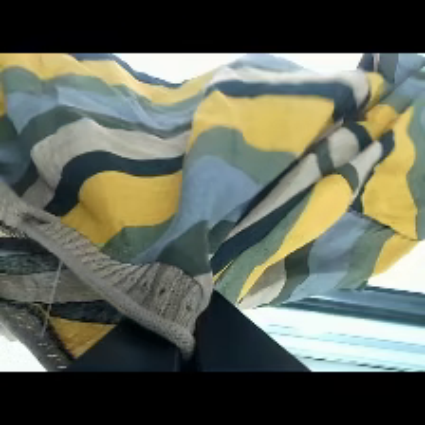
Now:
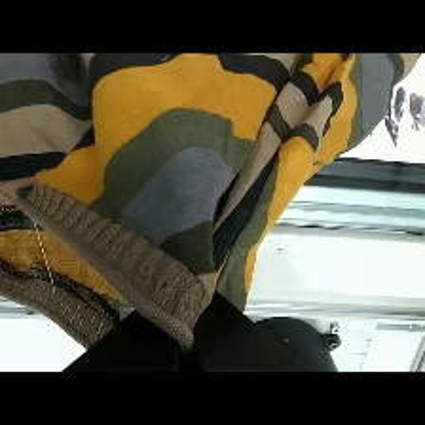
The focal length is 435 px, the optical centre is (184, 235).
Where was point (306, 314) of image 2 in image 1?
out of view
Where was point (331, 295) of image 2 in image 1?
out of view
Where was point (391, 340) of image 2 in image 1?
out of view
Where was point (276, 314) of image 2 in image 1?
out of view
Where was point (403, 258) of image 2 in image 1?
out of view
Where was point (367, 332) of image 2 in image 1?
out of view
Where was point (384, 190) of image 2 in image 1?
out of view
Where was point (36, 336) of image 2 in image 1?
out of view
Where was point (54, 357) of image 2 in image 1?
out of view
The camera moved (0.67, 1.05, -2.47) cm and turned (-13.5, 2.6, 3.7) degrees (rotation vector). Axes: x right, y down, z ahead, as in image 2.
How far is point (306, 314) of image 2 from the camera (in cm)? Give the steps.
Same point in image 1: out of view, so can't triangulate
Depth by eye ≈ 43.5 cm
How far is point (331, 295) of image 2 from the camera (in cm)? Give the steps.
Same point in image 1: out of view, so can't triangulate
Depth by eye ≈ 42.8 cm
